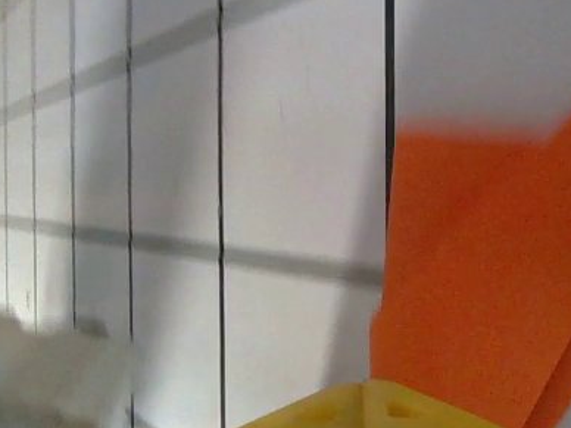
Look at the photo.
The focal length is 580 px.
**what is distance of the surface at (396, 353) to the camera
Options: 4 centimetres | 8 centimetres | 17 centimetres**
17 centimetres

**Distance from camera to the surface at (3, 153): does it exceed 100 centimetres?
Options: Yes | No**
No

**Who's closer to the camera, the surface at (197, 358) or the surface at (16, 380)?
Options: the surface at (197, 358) | the surface at (16, 380)**
the surface at (16, 380)

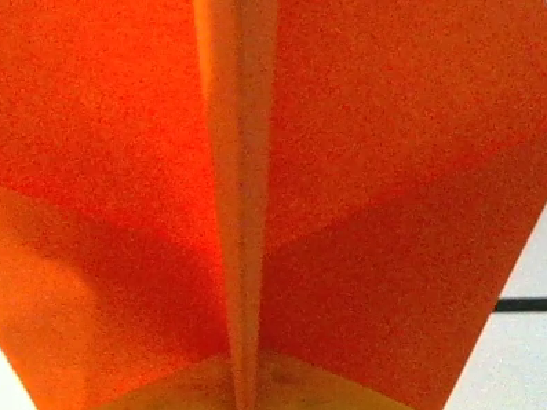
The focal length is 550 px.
**what is distance of the surface at (349, 396) to the camera
Options: 8 centimetres | 5 centimetres**
8 centimetres

**Distance from camera to the surface at (430, 142): does it exceed 13 centimetres?
Options: Yes | No**
No

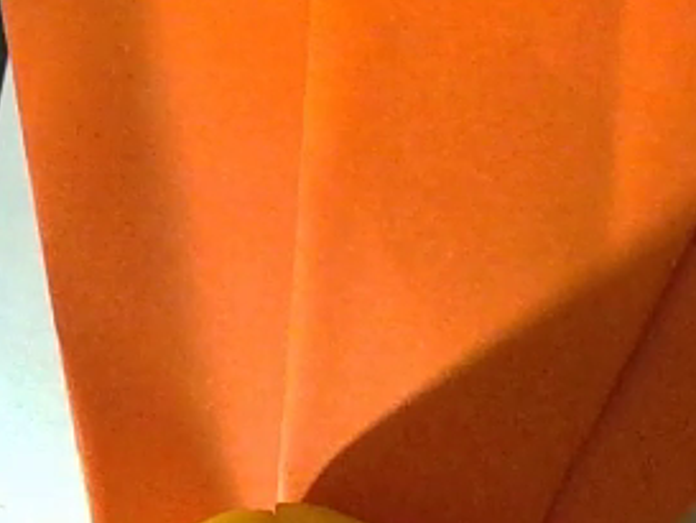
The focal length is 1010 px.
**what is distance of the surface at (340, 409) to the camera
Options: 1 centimetre | 9 centimetres | 4 centimetres | 2 centimetres**
9 centimetres

**Distance from camera to the surface at (508, 432): does it exceed 4.1 centimetres?
Options: Yes | No**
Yes

